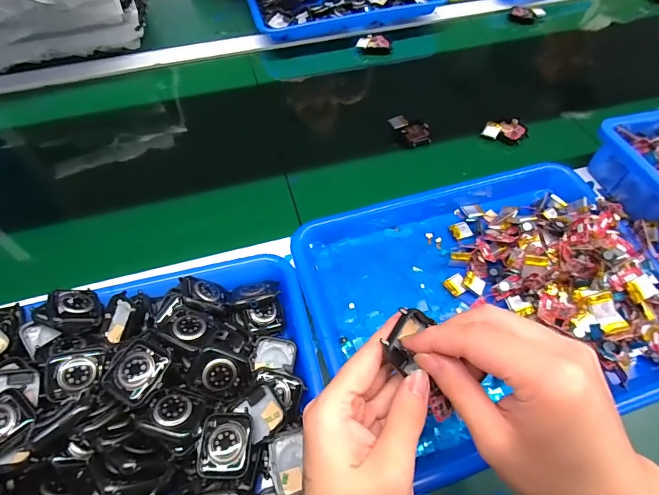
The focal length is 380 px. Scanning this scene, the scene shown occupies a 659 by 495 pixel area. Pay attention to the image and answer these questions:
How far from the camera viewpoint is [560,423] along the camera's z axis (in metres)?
0.17

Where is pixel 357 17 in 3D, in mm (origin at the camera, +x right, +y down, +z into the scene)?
(47, -383, 640)

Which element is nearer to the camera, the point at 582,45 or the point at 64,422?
the point at 64,422

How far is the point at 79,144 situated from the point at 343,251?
563 millimetres

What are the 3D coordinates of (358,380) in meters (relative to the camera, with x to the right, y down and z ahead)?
(0.016, 0.075, 0.218)

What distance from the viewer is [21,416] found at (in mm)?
268

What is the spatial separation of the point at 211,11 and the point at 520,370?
2.709 feet

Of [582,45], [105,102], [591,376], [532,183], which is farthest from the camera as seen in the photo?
[582,45]

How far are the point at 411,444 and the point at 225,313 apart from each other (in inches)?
8.18

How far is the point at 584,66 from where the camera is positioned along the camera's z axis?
1.13 metres

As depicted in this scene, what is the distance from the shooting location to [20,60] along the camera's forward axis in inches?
23.18

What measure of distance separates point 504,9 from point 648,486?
760 mm

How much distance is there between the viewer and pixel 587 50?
113.5 cm

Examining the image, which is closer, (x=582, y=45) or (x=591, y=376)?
(x=591, y=376)

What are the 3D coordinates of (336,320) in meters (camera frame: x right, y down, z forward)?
(0.007, 0.068, 0.358)

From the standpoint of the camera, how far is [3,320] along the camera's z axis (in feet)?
1.05

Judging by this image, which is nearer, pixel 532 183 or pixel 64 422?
pixel 64 422

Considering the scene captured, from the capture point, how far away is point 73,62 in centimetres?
62.9

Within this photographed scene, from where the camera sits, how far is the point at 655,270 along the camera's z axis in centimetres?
36.0

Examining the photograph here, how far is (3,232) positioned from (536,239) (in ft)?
3.21

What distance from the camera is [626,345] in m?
0.32

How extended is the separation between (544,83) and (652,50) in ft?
1.06

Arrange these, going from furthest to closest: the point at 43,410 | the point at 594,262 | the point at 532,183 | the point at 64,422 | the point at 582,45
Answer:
1. the point at 582,45
2. the point at 532,183
3. the point at 594,262
4. the point at 43,410
5. the point at 64,422
